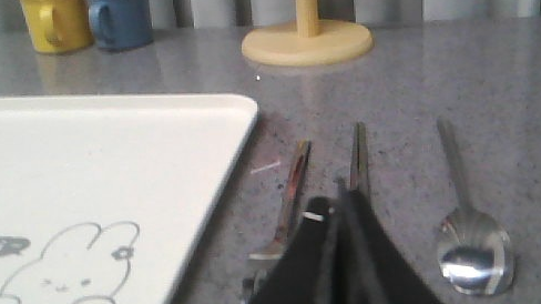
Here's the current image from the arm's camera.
The three-part move needed to put the fingertips on the fork at (262, 260) is 0.037 meters to the left, 0.102 meters down and 0.123 meters forward.
In this image, the tray at (100, 188) sits on the gripper's left.
Looking down the gripper's axis, the fingertips are behind the tray at (100, 188) by 0.203 meters.
